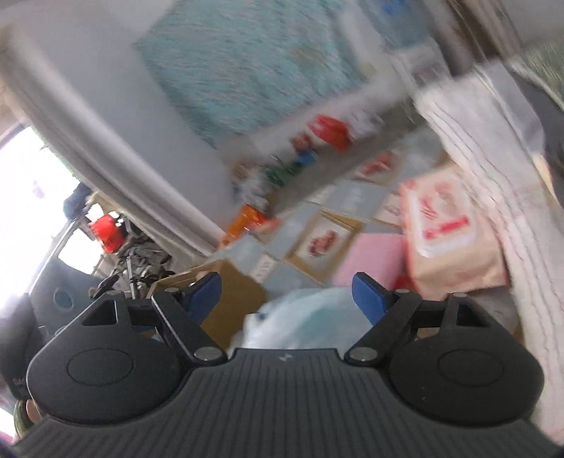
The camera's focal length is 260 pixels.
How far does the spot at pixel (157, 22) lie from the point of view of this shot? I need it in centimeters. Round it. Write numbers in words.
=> one hundred thirty-four centimetres
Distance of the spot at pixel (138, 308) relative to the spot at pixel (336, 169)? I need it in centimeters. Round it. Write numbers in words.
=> one hundred sixty-two centimetres
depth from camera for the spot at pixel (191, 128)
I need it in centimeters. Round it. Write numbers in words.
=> one hundred ninety-one centimetres
